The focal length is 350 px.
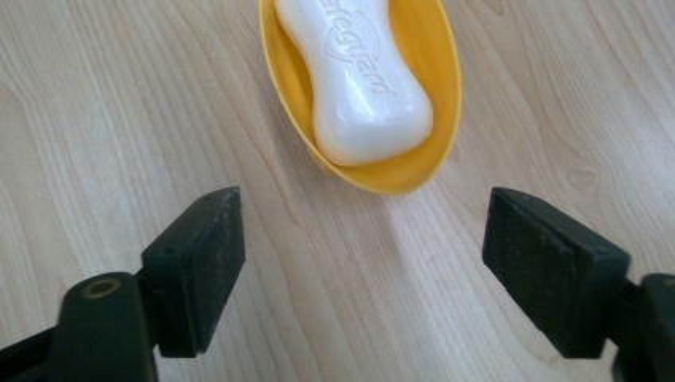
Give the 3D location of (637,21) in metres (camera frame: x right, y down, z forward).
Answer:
(0.175, -0.098, 0.201)

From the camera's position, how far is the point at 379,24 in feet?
0.461

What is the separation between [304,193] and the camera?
0.189 m

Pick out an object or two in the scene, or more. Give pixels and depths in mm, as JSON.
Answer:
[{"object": "soap", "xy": [358, 75], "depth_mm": 136}, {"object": "yellow dish", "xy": [441, 72], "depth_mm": 140}]

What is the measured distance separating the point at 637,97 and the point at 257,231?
0.742 ft

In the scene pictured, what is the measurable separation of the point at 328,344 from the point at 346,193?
80 millimetres

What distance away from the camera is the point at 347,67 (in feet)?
0.449

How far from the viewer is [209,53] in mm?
201

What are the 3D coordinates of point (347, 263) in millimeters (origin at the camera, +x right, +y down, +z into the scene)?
(6, 39, 184)

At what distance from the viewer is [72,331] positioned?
0.053m

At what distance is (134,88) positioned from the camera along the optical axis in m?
0.198

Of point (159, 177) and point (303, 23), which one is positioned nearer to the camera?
point (303, 23)

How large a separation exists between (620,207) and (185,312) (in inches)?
8.64

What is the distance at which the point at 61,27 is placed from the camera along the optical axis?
0.669ft

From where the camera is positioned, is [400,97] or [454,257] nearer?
[400,97]

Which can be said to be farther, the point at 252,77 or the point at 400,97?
the point at 252,77

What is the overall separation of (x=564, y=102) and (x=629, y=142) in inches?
1.63

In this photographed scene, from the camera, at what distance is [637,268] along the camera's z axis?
18.2cm
